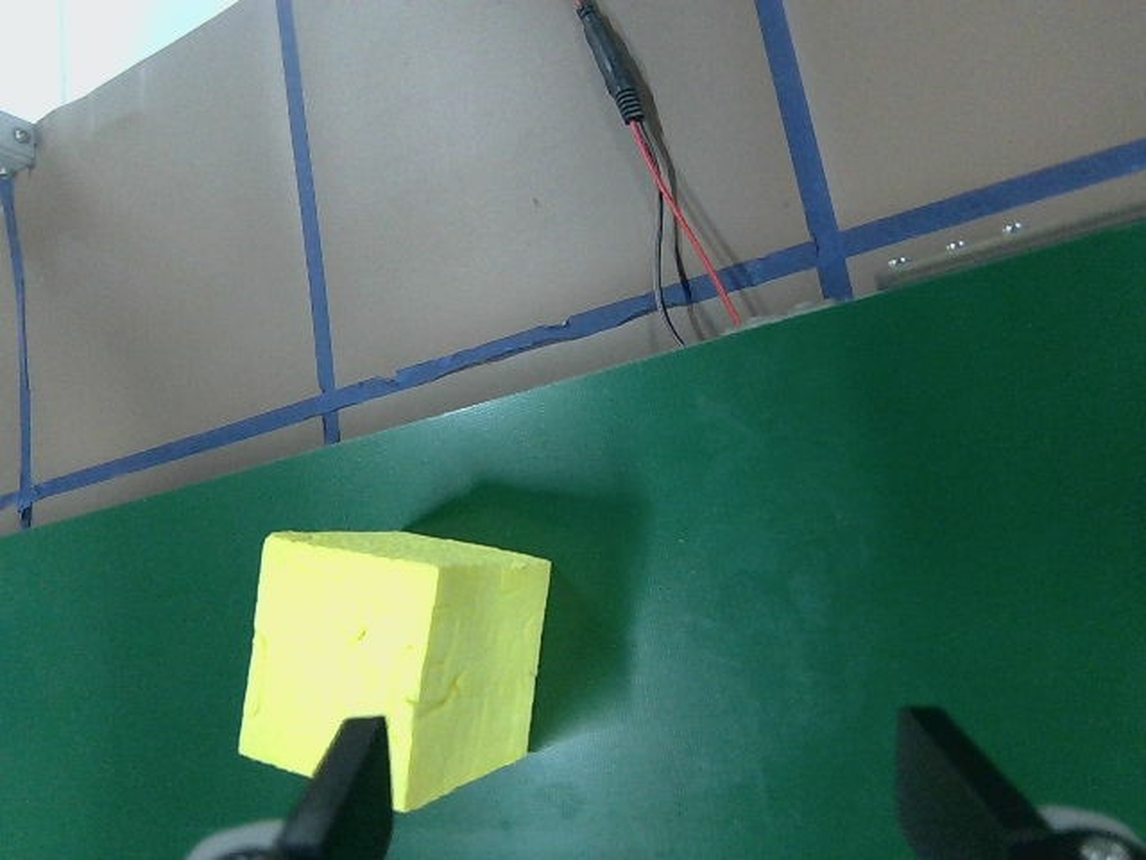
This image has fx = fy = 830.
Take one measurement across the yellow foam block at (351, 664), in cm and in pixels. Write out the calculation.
Real size ≈ 8.2 cm
Edge pixels: (253, 652), (532, 688)
Size in pixels = √((532 − 253)² + (688 − 652)²) = 281 px
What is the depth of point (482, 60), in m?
0.374
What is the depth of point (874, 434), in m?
0.223
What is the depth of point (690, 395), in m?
0.246
